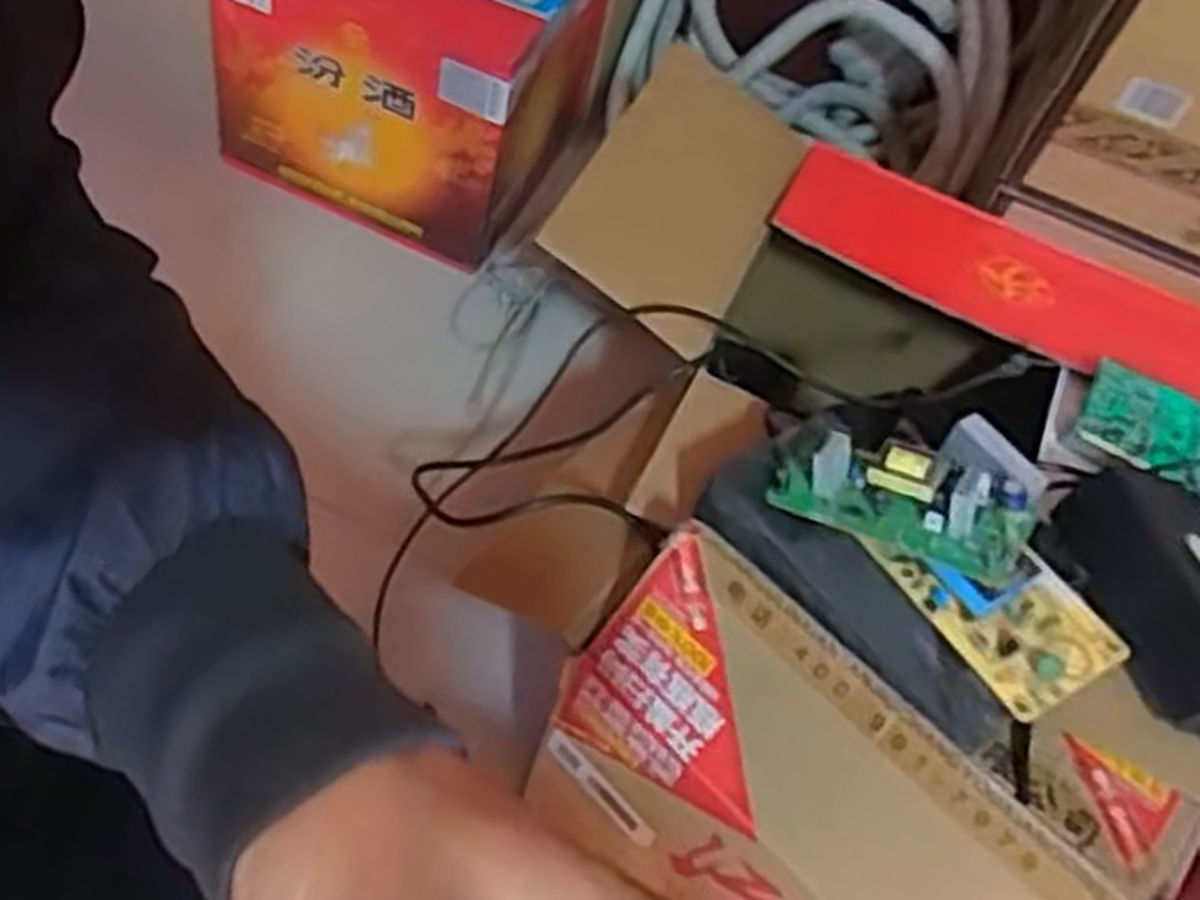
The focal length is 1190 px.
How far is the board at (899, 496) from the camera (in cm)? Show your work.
Endpoints: (778, 450), (1027, 541)
True size ≈ 14.5 cm
Size in the image = √((1027 − 778)² + (541 − 450)²) = 265 px
Distance = focal length × true size / size in the image = 1190 × 14.5 / 265 = 65.1 cm
